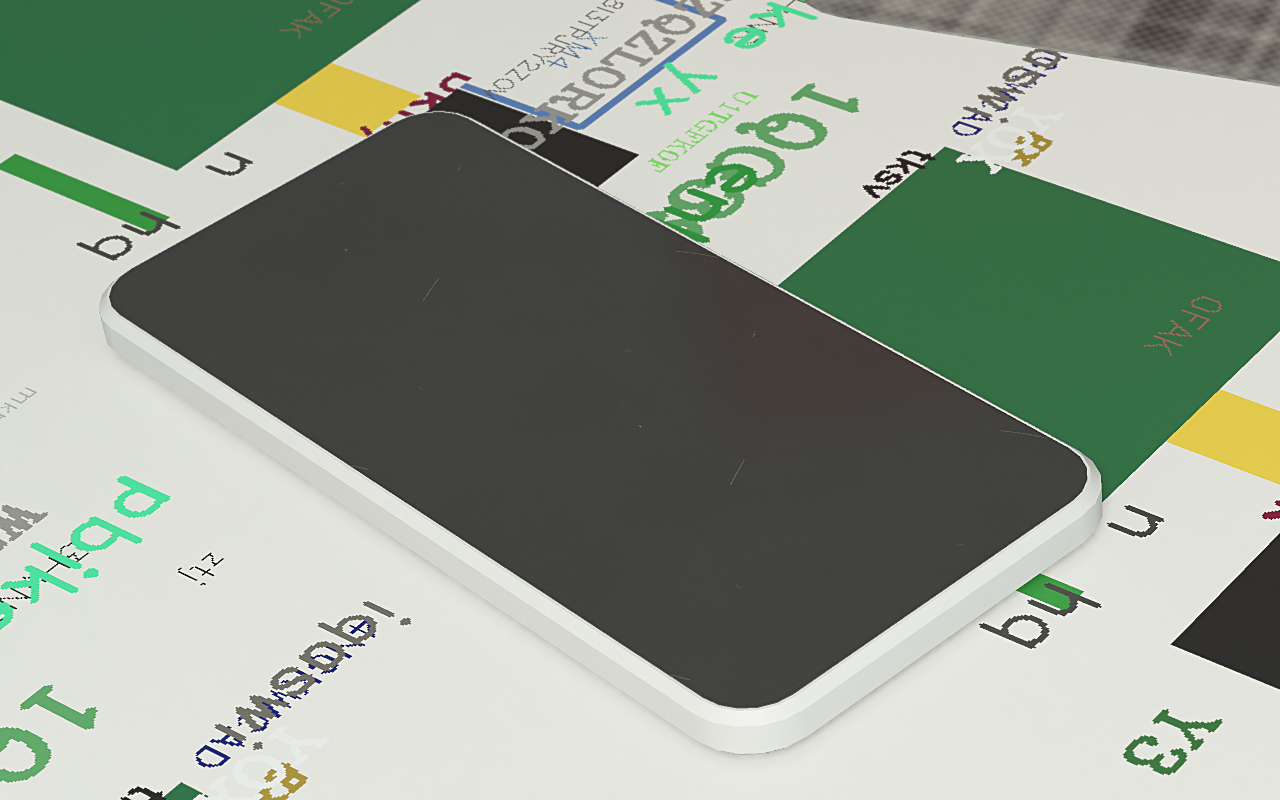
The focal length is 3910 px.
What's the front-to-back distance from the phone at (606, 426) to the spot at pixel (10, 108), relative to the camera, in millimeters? 105 mm
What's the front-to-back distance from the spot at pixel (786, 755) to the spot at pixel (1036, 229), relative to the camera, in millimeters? 93 mm
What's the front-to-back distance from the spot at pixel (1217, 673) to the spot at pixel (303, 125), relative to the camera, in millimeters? 136 mm
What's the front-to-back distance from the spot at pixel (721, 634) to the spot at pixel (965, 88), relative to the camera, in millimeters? 120 mm
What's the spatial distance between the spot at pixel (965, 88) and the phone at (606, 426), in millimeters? 114 mm
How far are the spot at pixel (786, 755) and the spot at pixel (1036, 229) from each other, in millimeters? 128 mm
